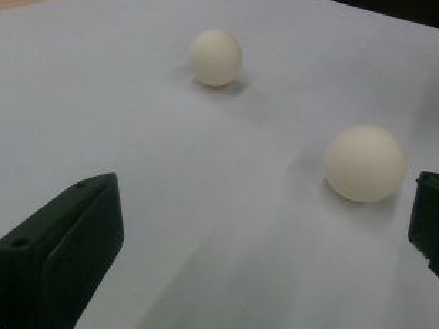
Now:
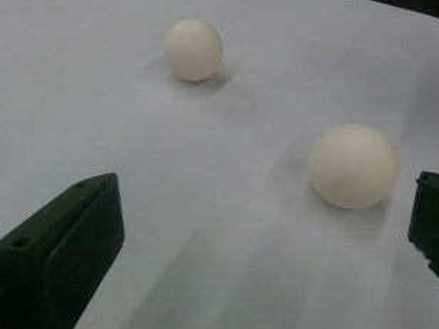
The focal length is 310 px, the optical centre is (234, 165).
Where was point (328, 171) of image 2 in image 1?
[342, 167]
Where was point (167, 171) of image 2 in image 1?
[193, 167]
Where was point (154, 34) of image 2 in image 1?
[176, 44]
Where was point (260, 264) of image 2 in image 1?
[280, 249]
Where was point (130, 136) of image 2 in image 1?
[158, 135]
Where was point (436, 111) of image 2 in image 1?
out of view
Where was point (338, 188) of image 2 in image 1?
[351, 183]
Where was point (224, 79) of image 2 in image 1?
[243, 84]
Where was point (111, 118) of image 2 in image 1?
[141, 119]
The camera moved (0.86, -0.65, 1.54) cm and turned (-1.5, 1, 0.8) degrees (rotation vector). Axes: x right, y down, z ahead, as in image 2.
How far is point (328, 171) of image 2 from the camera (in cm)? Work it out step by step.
Same point in image 1: (342, 167)
Lens distortion: small
Without the rotation = (342, 167) rotated by (1.5, -1, -0.8) degrees = (336, 157)
Disparity in y = 157 − 171 = -14 px
Pixels from centre = 157 − 165 = -8 px
Depth = (focal length × move down − pixels from centre × move ahead) ÷ disparity = (310 × (-0.65) − (-8) × 1.54) ÷ (-14) = (-201.5 − (-12.32)) ÷ (-14) = -189.18 ÷ (-14) = 13.5 cm
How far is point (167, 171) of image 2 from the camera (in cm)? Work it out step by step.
Same point in image 1: (193, 167)
Lens distortion: small
Without the rotation = (193, 167) rotated by (1.5, -1, -0.8) degrees = (187, 159)
Disparity in x = 187 − 167 = 20 px
Pixels from centre = 187 − 234 = -47 px
Depth = (focal length × move right − pixels from centre × move ahead) ÷ disparity = (310 × 0.86 − (-47) × 1.54) ÷ 20 = (266.6 − (-72.38)) ÷ 20 = 338.98 ÷ 20 = 16.9 cm
